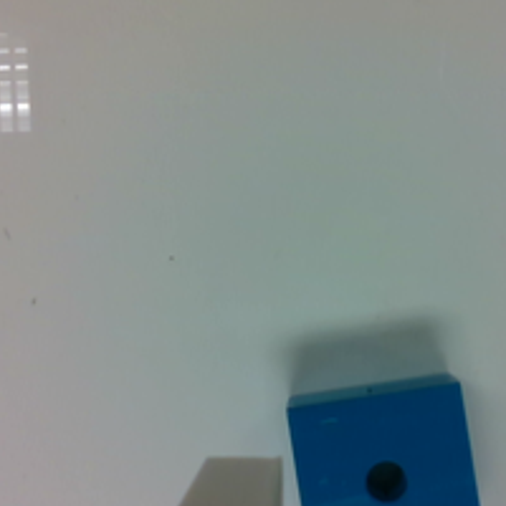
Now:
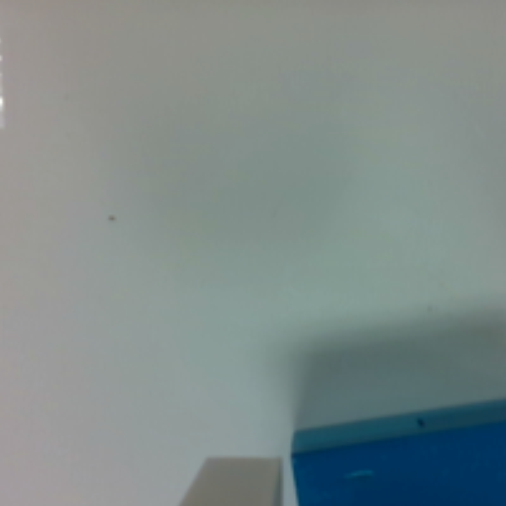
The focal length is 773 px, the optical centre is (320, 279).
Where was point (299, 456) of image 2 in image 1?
[292, 410]
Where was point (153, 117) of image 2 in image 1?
[198, 193]
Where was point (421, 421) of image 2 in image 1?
[369, 389]
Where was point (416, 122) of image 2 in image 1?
[369, 196]
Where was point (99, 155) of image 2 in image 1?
[164, 218]
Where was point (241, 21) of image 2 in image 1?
[255, 131]
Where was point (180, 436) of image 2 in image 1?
[216, 399]
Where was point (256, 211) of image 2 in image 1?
[265, 253]
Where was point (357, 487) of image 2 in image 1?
[328, 428]
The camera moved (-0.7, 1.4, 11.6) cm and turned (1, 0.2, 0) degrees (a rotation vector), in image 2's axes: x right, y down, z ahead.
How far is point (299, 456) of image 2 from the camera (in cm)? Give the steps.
Match in image 1: (292, 410)
Lens distortion: small
Corrected for the turn = (292, 410) rotated by (-1, -0.2, 0) degrees = (289, 424)
Parallax in y = 424 - 456 = -32 px
Pixels from centre = 424 - 279 = 145 px
Depth = (focal length * move down - pixels from centre * move ahead) / parallax = (773 * 1.4 - 145 * 11.6) / (-32) = (1082.2 - 1682) / (-32) = -599.8 / (-32) = 18.7 cm
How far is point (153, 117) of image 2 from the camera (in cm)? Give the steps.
Match in image 1: (198, 193)
Lens distortion: small
Corrected for the turn = (198, 193) rotated by (-1, -0.2, 0) degrees = (195, 207)
Parallax in y = 207 - 117 = 90 px
Pixels from centre = 207 - 279 = -72 px
Depth = (focal length * move down - pixels from centre * move ahead) / parallax = (773 * 1.4 - (-72) * 11.6) / 90 = (1082.2 - (-835.2)) / 90 = 1917.4 / 90 = 21.3 cm
